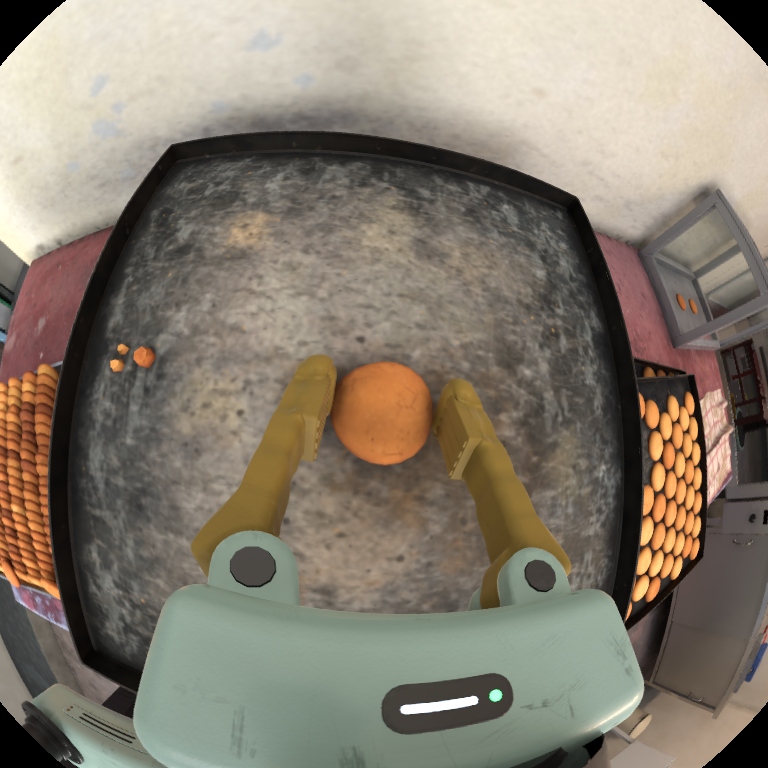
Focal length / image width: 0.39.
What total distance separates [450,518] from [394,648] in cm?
12.9

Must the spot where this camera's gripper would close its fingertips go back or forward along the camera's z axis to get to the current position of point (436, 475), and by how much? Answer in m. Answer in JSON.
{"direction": "forward", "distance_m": 0.018}

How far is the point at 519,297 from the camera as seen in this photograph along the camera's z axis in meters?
0.193

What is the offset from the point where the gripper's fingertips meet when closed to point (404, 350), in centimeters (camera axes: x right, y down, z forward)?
(1.0, -2.5, 3.3)

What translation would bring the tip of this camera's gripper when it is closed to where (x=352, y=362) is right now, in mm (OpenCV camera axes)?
(-18, -17, 26)

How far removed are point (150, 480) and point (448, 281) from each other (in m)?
0.219

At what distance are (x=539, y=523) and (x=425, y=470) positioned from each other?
85 millimetres

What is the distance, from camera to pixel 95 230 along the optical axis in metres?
0.306

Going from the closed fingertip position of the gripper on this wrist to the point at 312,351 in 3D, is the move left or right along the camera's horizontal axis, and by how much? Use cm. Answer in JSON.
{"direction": "left", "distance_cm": 4.0}

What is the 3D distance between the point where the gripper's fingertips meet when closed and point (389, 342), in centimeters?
4.4

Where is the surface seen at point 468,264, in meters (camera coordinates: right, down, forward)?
(0.059, -0.083, 0.192)

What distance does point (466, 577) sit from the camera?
142 mm

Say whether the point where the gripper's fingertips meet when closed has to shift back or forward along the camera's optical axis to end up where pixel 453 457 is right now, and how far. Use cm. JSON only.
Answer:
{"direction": "back", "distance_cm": 2.5}

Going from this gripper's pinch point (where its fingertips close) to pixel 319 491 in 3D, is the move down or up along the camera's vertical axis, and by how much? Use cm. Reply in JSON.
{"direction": "down", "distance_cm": 4.8}

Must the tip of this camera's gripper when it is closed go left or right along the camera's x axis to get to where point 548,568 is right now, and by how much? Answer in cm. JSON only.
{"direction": "right", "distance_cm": 3.9}

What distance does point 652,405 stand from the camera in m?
0.341

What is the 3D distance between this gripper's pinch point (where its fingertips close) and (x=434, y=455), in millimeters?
47

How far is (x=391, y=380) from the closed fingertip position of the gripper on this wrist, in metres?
0.009

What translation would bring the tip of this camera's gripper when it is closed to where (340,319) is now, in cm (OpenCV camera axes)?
(-2.6, -4.2, 3.1)

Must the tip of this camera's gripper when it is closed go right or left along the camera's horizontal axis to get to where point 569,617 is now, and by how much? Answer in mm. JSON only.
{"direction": "right", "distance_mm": 32}
